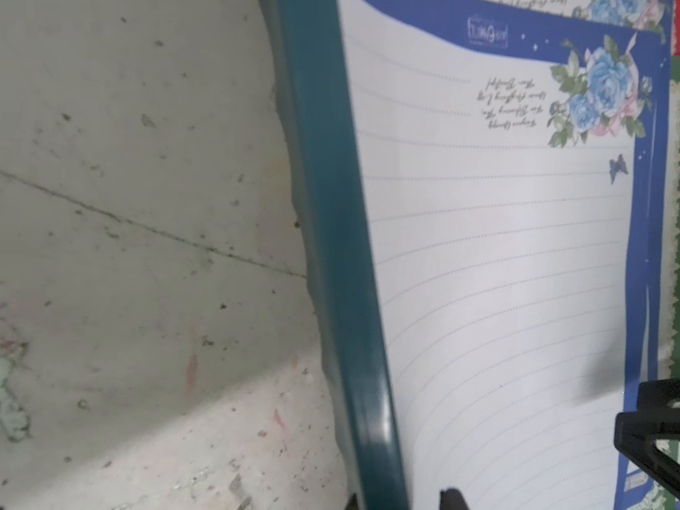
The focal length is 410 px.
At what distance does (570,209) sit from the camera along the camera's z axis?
146mm

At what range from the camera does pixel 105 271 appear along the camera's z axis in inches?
4.53

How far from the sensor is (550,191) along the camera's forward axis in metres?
0.142

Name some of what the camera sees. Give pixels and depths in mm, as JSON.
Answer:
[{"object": "blue-bordered sheet", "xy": [496, 274], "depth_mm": 138}]

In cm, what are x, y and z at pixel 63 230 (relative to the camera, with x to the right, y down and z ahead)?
(-6.4, -0.5, 11.2)

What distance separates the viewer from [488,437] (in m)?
0.145

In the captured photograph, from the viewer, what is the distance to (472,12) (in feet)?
0.410

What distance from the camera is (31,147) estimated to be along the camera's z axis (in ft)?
0.356

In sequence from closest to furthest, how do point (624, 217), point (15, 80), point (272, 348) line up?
1. point (15, 80)
2. point (272, 348)
3. point (624, 217)

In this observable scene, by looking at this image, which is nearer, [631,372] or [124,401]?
[124,401]

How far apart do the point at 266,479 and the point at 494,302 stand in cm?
9.3

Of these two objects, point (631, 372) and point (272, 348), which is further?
point (631, 372)

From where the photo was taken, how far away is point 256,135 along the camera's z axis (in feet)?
0.408

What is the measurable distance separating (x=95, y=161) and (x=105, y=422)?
0.204ft

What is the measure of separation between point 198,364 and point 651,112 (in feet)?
0.625

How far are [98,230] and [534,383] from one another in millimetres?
150

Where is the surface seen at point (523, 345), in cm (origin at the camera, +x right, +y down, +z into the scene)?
(7.0, 3.2, 14.7)

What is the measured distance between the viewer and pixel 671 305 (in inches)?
6.92
